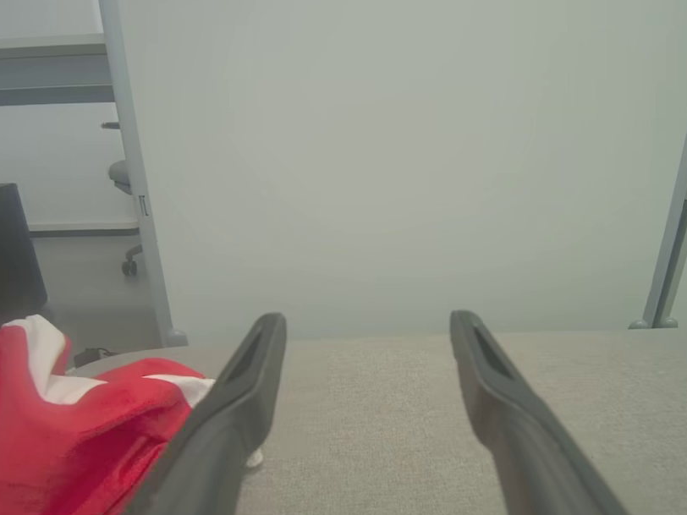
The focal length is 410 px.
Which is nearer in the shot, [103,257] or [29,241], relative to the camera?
[29,241]

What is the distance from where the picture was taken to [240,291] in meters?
0.791

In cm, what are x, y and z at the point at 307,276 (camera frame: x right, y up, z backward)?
(-6.6, -3.6, -78.0)

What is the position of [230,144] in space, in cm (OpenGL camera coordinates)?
(-18.4, 18.4, -71.7)

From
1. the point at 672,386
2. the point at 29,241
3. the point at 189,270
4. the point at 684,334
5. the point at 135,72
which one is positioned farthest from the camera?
the point at 29,241

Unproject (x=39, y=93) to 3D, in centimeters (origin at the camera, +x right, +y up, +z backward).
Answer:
(-64.1, 34.6, -93.5)

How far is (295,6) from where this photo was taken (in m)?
0.657

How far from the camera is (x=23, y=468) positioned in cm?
18.9

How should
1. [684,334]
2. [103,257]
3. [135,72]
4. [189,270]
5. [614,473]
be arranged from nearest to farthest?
[614,473], [684,334], [135,72], [189,270], [103,257]

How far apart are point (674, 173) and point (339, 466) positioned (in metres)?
0.794

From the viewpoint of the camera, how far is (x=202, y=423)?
7.2cm

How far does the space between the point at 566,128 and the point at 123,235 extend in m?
2.749

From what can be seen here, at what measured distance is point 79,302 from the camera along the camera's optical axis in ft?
5.657

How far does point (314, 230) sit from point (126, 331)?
41.05 inches

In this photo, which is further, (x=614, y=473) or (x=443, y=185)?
(x=443, y=185)

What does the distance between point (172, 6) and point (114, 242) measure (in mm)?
2255

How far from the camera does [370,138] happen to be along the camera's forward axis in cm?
71.0

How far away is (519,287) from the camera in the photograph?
778 millimetres

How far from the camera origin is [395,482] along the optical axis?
0.267 m

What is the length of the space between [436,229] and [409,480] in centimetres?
53.7

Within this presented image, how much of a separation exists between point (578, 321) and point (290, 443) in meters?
0.699

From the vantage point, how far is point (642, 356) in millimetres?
415
